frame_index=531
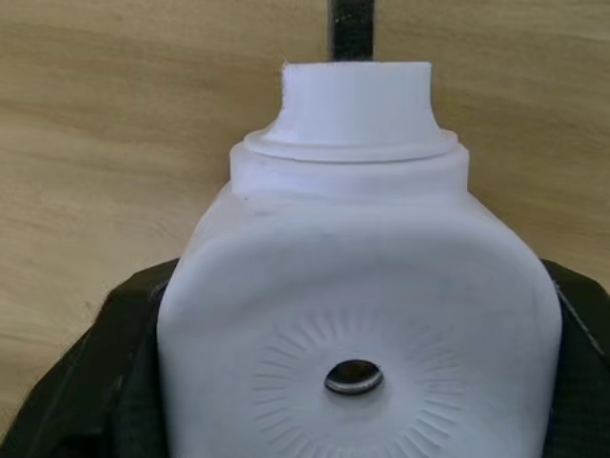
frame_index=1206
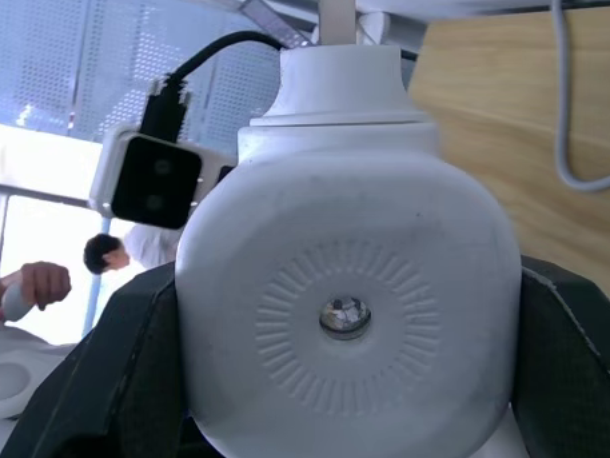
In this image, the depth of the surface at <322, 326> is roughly 8.7 centimetres.
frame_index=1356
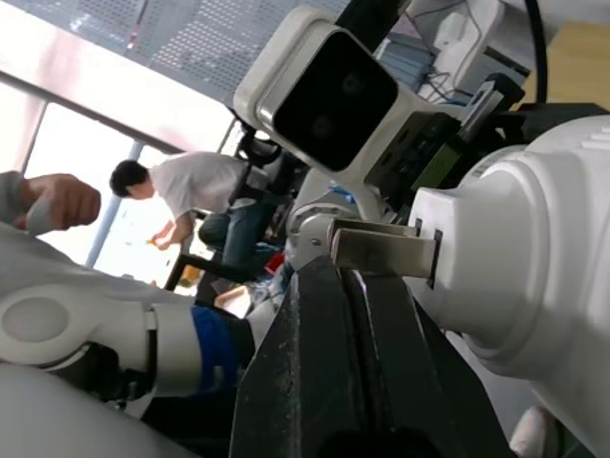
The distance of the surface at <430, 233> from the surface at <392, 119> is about 11.1 centimetres.
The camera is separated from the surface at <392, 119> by 19.8 centimetres.
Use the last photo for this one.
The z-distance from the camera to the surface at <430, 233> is 9.5 centimetres.
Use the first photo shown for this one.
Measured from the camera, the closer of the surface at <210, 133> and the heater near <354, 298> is the heater near <354, 298>.
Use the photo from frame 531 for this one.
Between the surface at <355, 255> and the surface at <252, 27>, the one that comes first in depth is the surface at <355, 255>.
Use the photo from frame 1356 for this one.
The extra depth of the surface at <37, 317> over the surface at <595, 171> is 23.3 centimetres.
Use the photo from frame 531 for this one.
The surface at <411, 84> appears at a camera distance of 7.1 centimetres.
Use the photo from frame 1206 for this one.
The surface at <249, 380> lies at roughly 8.7 centimetres from the camera.
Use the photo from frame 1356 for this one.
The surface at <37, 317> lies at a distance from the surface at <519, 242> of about 30.7 centimetres.
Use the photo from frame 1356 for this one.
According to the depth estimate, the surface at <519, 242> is 8.5 centimetres from the camera.
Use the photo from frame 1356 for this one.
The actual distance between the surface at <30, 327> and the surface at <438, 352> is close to 30.2 centimetres.
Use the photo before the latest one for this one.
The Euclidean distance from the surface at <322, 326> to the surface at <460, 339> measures 2.2 centimetres.
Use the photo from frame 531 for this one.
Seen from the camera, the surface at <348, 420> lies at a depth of 7.6 centimetres.
